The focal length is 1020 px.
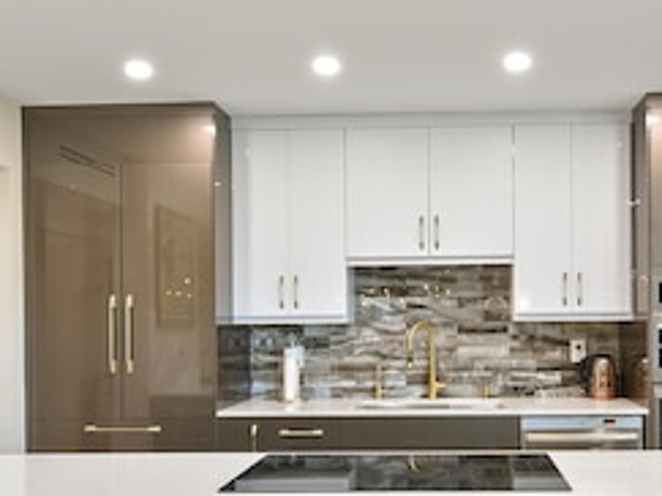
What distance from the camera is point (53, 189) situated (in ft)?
16.0

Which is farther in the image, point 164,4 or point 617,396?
point 617,396

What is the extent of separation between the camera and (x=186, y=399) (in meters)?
4.69

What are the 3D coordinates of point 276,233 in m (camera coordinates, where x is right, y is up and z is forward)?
(-0.27, 0.06, 5.06)

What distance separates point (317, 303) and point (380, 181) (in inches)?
26.3

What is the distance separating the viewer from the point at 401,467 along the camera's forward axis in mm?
2773

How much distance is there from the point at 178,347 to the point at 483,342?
5.35 ft

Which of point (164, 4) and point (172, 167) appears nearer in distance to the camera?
point (164, 4)

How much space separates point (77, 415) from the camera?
4736 millimetres

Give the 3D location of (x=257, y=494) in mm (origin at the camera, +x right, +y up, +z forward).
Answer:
(-171, -574, 2325)

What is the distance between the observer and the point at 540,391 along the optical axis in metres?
5.29

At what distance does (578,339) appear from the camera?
209 inches

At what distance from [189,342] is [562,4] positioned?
2.27 metres

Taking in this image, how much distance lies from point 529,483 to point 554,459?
568 millimetres

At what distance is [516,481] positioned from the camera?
2.47m

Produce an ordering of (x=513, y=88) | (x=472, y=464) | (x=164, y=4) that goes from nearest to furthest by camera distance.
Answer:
(x=472, y=464) < (x=164, y=4) < (x=513, y=88)

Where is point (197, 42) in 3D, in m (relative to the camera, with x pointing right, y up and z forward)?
(-0.49, 0.74, 3.87)

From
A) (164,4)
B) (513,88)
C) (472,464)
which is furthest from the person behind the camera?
(513,88)

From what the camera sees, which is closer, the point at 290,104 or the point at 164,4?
the point at 164,4

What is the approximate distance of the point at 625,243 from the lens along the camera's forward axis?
16.1 ft

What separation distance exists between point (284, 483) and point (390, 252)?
2.60 metres

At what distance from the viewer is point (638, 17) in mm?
3571

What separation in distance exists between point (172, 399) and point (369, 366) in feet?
3.77
